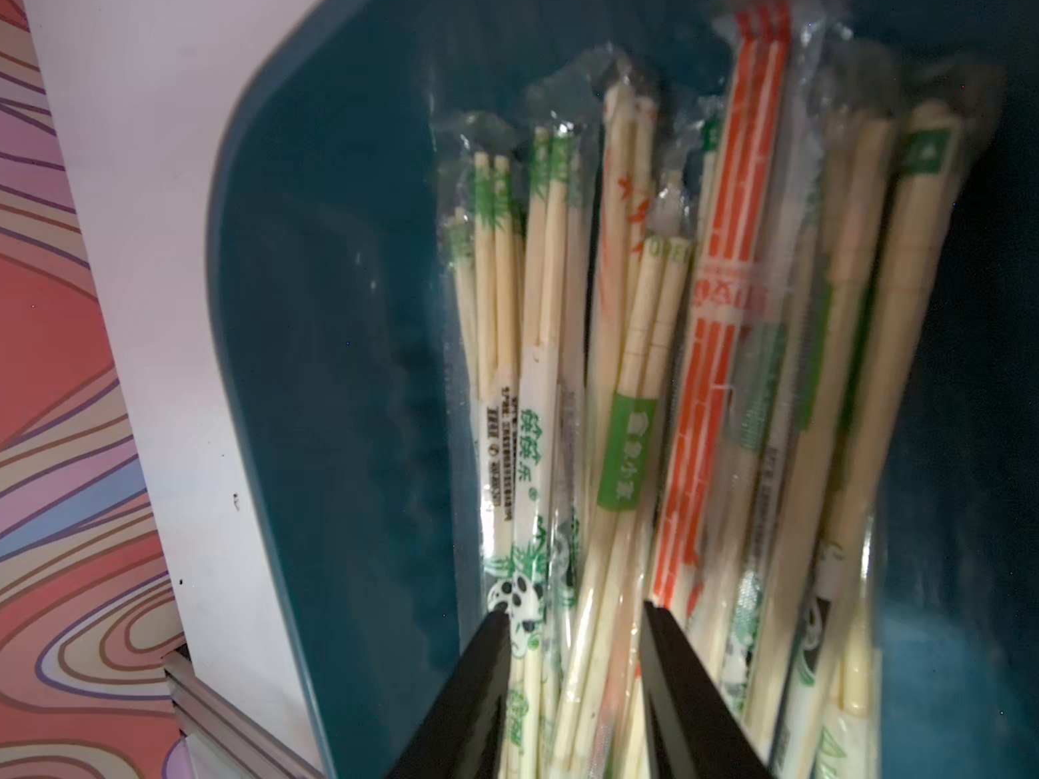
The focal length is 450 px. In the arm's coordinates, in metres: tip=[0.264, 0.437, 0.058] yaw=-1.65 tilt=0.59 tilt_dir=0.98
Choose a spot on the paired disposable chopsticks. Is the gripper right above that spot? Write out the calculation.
Paired disposable chopsticks: pixel (655, 324)
Going straight down, the gripper lands at: (642, 564)
Error right in the picture ≈ 0.003 m
Error up in the picture ≈ 0.059 m
Picture right, in the arm's axes = (cos(yaw), sin(yaw)) = (cos(-1.65), sin(-1.65)) = (-0.079, -0.997)
Picture up, in the arm's axes = (-sin(yaw), cos(yaw)) = (0.997, -0.079)
Move = error right * picture right + error up * picture up = 0.003 * (-0.079, -0.997) + 0.059 * (0.997, -0.079) = (0.059, -0.008) m
New position = tip + move = (0.264, 0.437) + (0.059, -0.008) = (0.323, 0.429) m
Length of the move = sqrt(0.059^2 + (-0.008)^2) = 0.060 m
Lined up (within 0.02 m)? 0.060 >= 0.02, so no
